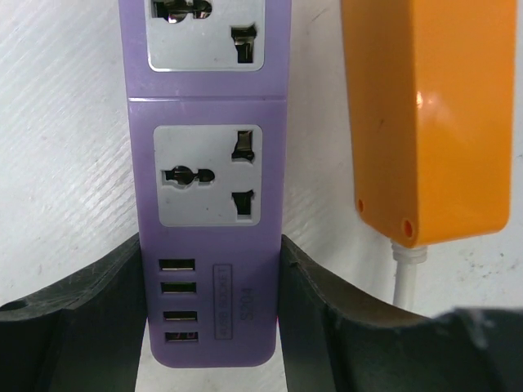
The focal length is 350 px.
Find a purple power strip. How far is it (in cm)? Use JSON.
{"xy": [226, 339], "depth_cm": 13.3}
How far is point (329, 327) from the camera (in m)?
0.066
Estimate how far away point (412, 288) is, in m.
0.142
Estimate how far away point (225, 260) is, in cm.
12.1
